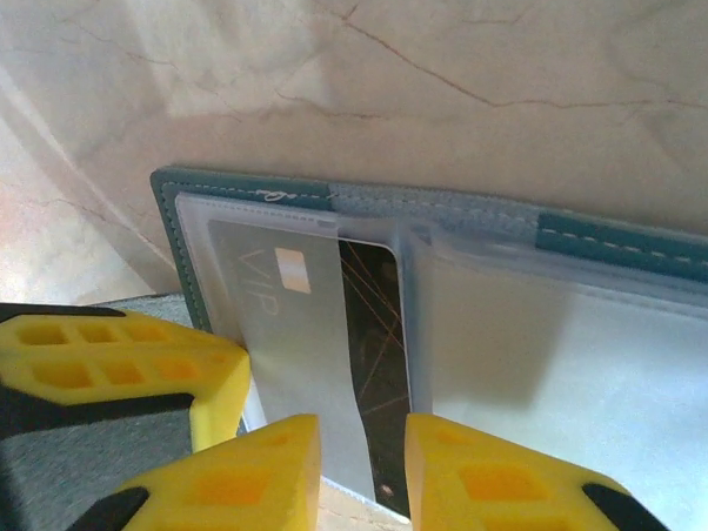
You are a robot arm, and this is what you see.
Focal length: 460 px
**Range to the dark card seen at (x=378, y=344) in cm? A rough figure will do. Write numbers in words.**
ten centimetres

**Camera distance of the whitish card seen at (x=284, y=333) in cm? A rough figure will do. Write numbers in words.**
twelve centimetres

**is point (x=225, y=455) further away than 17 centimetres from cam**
no

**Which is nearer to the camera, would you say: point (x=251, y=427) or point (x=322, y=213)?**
point (x=322, y=213)

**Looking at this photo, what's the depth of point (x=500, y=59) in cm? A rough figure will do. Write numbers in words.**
seven centimetres

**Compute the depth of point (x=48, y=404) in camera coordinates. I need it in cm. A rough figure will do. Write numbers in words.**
eight centimetres

